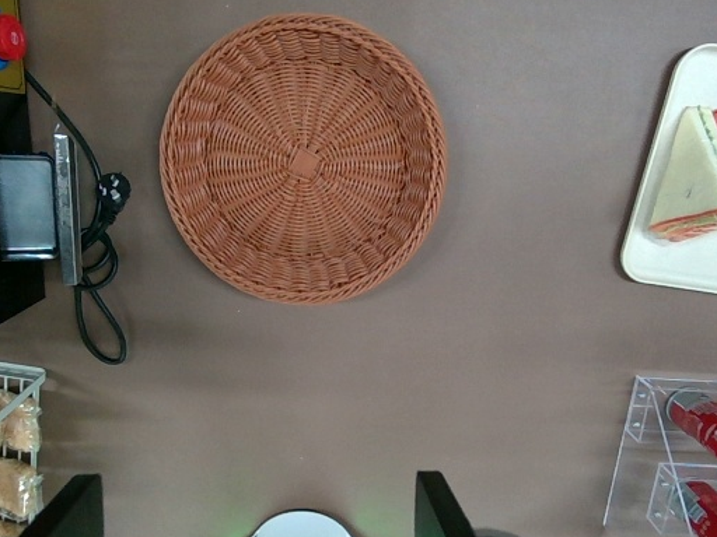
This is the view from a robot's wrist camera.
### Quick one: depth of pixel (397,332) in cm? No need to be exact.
65

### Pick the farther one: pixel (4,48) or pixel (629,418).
pixel (629,418)

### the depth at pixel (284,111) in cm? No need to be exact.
58

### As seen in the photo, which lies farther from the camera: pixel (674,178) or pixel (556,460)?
pixel (556,460)

